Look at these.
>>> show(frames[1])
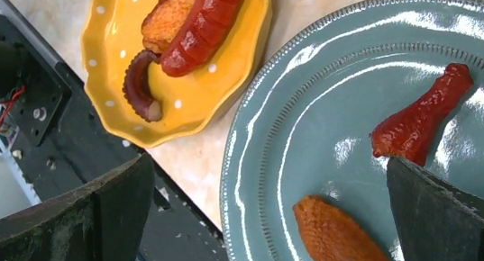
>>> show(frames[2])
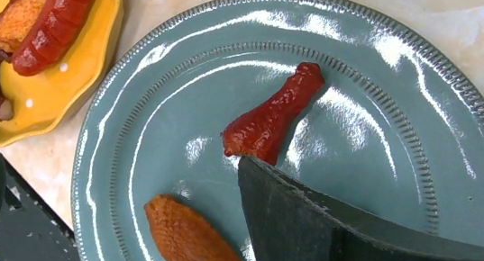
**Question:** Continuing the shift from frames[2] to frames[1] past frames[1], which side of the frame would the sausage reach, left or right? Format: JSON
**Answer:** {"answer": "right"}

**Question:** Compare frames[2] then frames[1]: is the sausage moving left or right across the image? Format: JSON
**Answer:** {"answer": "right"}

